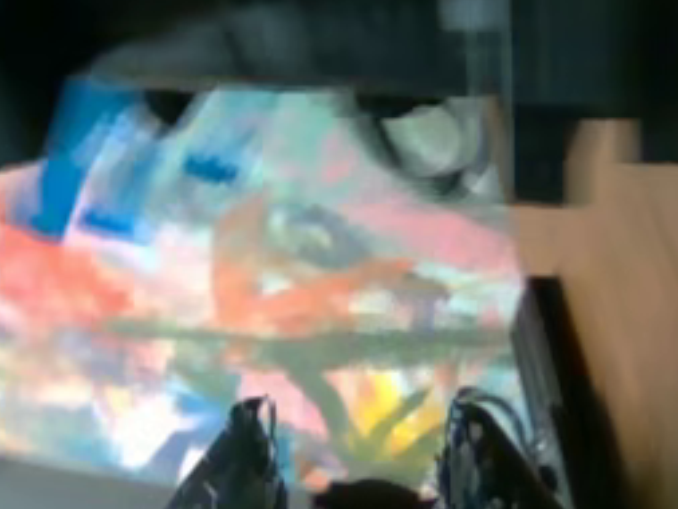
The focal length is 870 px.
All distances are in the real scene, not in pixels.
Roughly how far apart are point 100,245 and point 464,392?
22.16 inches

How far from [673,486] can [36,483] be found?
287 millimetres

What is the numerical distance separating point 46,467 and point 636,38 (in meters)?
0.340

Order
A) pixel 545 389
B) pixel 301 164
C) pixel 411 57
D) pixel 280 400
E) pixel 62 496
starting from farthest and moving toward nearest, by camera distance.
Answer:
pixel 280 400 → pixel 301 164 → pixel 545 389 → pixel 62 496 → pixel 411 57

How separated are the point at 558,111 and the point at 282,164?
2.914 ft

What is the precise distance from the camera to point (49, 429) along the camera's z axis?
52.94 inches

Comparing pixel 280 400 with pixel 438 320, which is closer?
pixel 438 320

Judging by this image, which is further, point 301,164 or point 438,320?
point 438,320

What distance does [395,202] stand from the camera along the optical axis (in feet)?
3.430

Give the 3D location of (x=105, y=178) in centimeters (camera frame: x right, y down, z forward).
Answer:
(-27.2, -9.0, 101.2)

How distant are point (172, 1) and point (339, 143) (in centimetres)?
82.3

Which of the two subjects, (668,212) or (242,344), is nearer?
(668,212)

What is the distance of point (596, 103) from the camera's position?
0.126 meters

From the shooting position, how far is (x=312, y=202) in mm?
1045

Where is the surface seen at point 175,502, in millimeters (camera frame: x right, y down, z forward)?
(-15, 22, 80)

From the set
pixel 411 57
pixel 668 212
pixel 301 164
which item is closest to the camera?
pixel 411 57

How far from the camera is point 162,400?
1.303 m

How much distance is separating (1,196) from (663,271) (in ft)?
2.721

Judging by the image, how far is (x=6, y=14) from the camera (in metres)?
0.170

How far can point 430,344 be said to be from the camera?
1.221 metres

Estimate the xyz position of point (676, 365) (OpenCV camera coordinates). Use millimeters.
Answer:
(158, 51, 412)

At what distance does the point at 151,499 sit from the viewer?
396mm

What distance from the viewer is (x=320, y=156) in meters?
0.996
